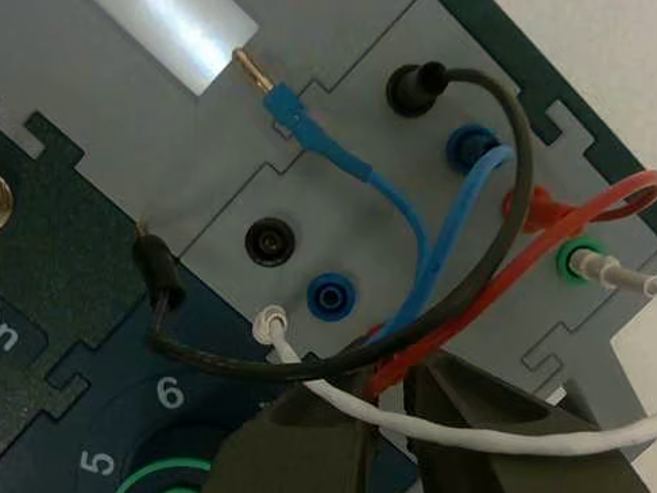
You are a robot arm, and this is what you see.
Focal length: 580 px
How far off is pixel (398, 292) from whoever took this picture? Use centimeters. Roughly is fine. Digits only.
16
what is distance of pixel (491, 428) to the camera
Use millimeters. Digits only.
84
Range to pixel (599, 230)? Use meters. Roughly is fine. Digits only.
0.16
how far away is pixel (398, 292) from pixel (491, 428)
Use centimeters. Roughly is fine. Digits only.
8
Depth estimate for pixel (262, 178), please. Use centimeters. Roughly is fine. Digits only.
16
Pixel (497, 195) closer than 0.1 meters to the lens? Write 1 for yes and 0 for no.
0
